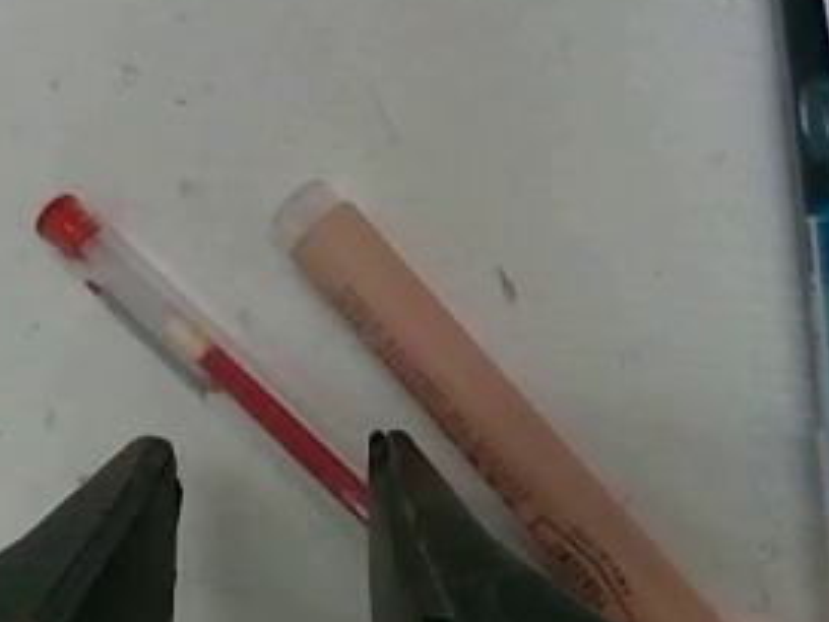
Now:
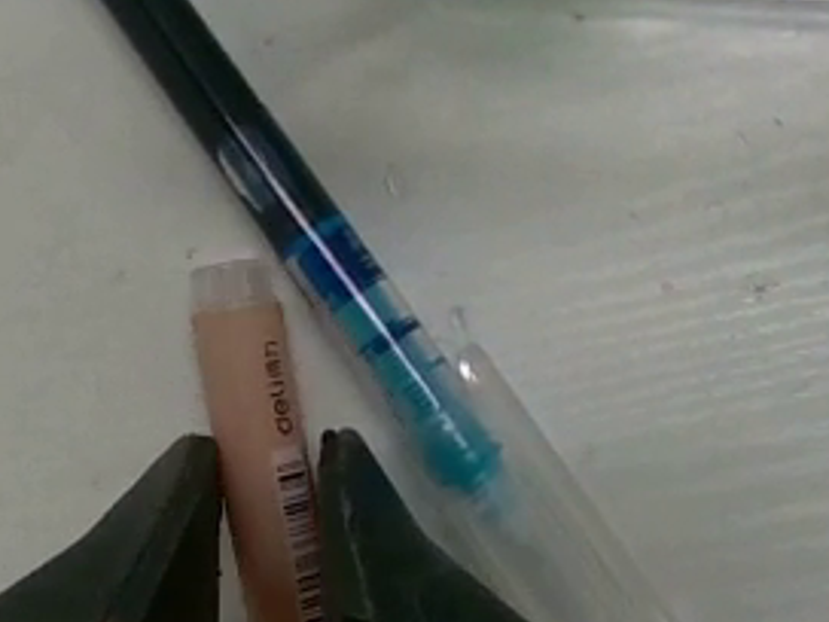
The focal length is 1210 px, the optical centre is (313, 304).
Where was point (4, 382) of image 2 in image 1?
[555, 228]
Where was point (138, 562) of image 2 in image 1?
on the gripper
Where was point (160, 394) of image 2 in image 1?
[721, 288]
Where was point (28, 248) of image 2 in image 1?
[627, 102]
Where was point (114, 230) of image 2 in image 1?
[728, 109]
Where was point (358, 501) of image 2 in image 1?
on the gripper
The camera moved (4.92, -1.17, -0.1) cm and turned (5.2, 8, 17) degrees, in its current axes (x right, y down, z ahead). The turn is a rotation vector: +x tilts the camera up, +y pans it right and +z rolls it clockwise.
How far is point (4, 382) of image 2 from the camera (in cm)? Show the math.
Same point in image 1: (555, 228)
Lens distortion: small
Without the rotation = (555, 228) rotated by (-5.2, -8, -17) degrees = (369, 295)
Parallax in x = 369 − 4 = 365 px
Pixels from centre = 369 − 313 = 56 px
Depth = (focal length × move right − pixels from centre × move ahead) ÷ parallax = (1210 × 4.92 − 56 × (-0.1)) ÷ 365 = (5953.2 − (-5.6)) ÷ 365 = 5958.8 ÷ 365 = 16.3 cm
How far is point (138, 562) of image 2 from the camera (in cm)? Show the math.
Same point in image 1: it moves with the camera, so can't triangulate
Estimated depth ≈ 10.1 cm
